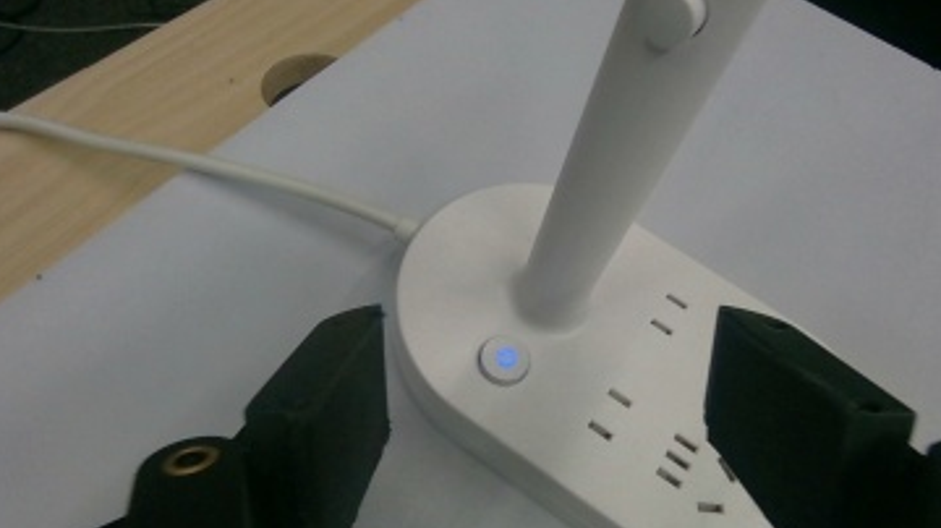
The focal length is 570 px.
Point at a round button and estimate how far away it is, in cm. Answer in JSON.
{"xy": [503, 359], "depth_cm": 17.5}
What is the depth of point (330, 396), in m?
0.074
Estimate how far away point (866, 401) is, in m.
0.070
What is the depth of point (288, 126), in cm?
24.8
